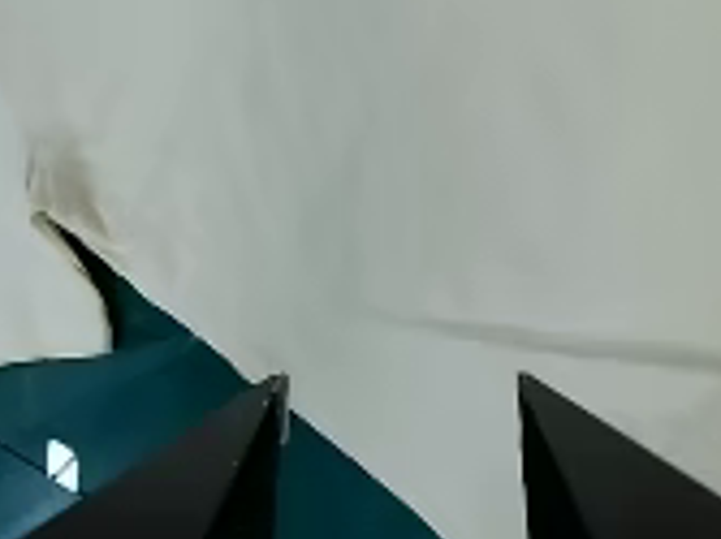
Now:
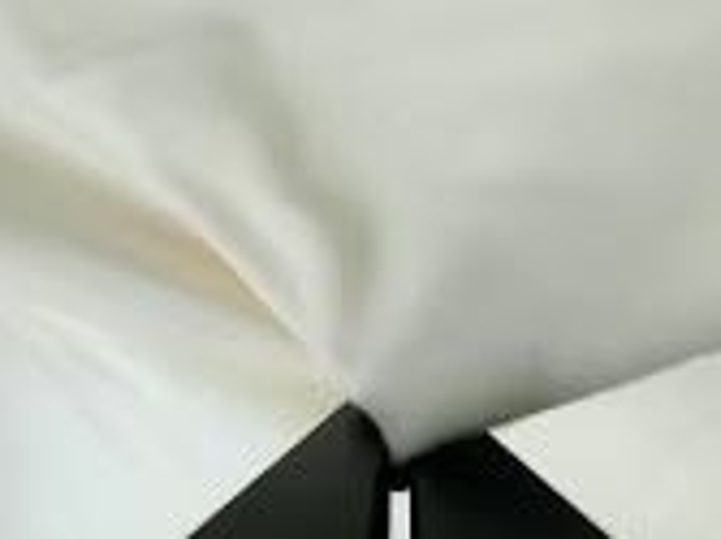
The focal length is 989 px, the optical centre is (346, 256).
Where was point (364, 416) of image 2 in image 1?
on the gripper
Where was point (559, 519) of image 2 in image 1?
on the gripper
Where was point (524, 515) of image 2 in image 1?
on the gripper
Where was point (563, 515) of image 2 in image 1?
on the gripper
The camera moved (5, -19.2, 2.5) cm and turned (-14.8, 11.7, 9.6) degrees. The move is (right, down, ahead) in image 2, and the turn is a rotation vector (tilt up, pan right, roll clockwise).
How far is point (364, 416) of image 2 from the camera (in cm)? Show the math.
Same point in image 1: it moves with the camera, so can't triangulate
Estimated depth ≈ 14.8 cm
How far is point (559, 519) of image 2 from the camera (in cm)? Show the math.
Same point in image 1: it moves with the camera, so can't triangulate
Estimated depth ≈ 11.2 cm
